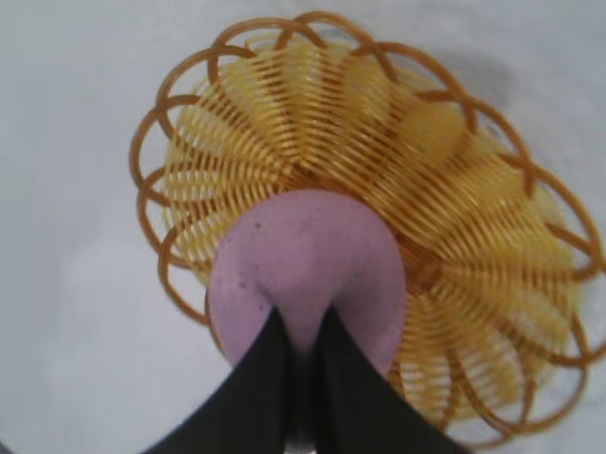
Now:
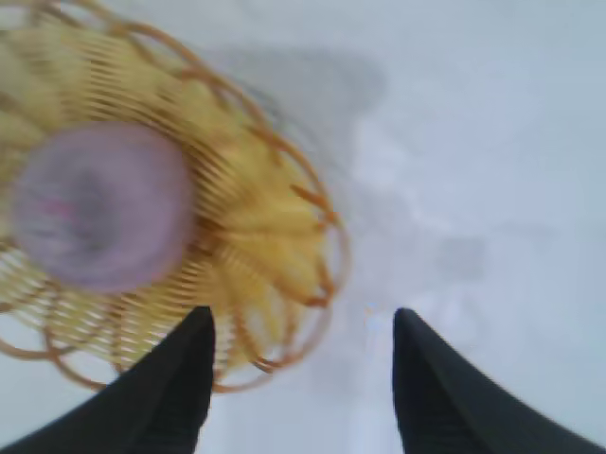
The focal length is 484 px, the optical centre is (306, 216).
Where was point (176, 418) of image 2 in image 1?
on the gripper
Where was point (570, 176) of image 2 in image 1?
out of view
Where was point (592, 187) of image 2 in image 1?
out of view
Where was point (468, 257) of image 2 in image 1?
out of view
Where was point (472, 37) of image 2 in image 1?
out of view
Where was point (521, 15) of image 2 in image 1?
out of view
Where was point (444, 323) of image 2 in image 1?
out of view
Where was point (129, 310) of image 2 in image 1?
hidden
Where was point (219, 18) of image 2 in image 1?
[462, 38]
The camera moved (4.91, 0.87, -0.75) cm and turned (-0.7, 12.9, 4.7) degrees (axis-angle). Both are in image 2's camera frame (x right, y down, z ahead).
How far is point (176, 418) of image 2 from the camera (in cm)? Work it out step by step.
In image 1: it moves with the camera, so can't triangulate
Depth ≈ 9.0 cm
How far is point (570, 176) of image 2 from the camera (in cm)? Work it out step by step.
In image 1: out of view, so can't triangulate
Depth ≈ 22.7 cm
